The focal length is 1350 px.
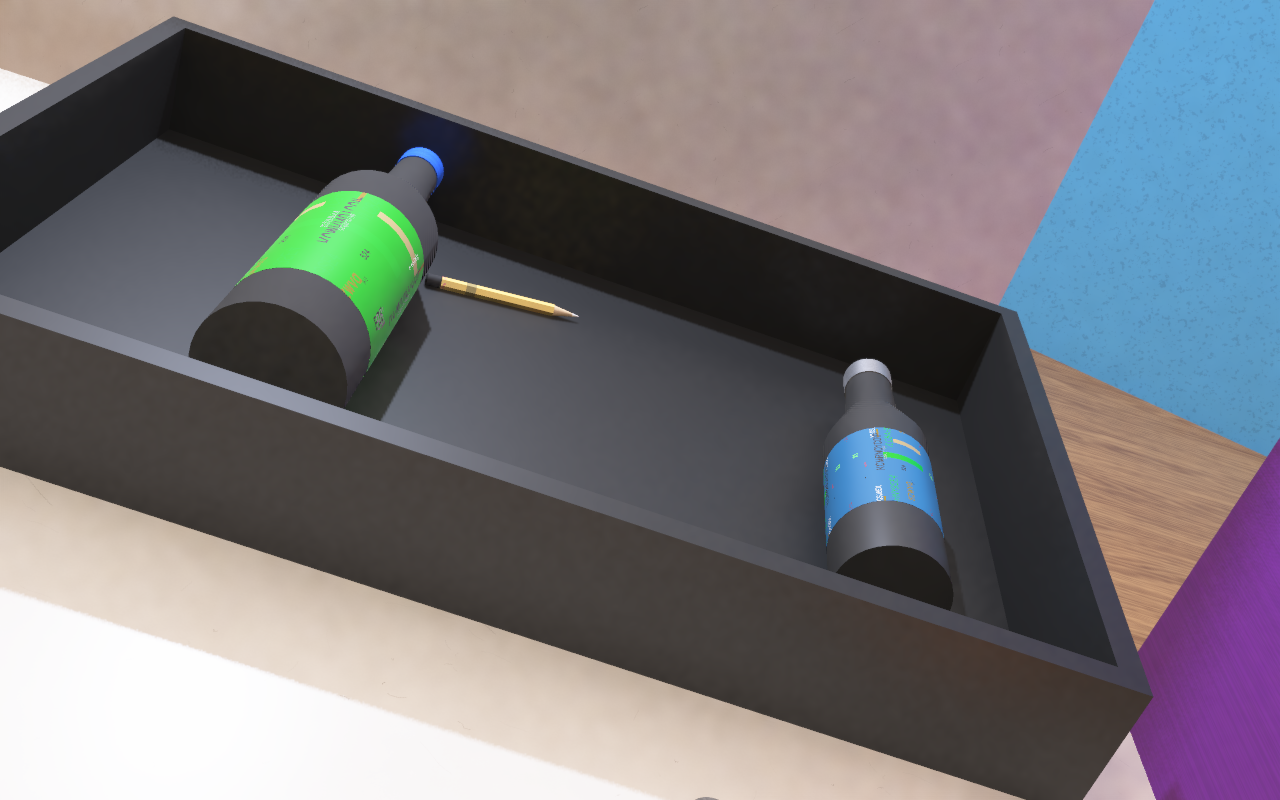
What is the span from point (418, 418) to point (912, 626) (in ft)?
0.933

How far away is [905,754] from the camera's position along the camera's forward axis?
2.000 ft

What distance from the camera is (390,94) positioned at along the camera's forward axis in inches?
35.37

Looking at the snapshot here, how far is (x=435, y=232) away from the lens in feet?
2.583

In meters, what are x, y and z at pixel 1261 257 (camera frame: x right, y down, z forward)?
(1.206, -0.277, 2.627)

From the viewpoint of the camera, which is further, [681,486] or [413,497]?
[681,486]

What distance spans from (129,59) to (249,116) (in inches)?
4.24

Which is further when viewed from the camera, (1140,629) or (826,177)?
(1140,629)

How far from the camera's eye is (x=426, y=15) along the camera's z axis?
1.008m

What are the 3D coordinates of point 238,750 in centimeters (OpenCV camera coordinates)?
(-14.7, 12.8, 49.6)

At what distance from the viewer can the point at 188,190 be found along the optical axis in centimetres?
84.9

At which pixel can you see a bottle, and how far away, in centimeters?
(330, 284), 65.0 centimeters

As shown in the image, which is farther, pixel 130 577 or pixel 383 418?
pixel 383 418

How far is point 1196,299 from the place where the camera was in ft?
8.853

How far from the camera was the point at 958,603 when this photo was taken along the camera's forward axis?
2.398 ft

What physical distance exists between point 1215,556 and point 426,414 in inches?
26.12

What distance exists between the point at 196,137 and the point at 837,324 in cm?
45.5

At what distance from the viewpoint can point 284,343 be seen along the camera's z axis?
0.624m
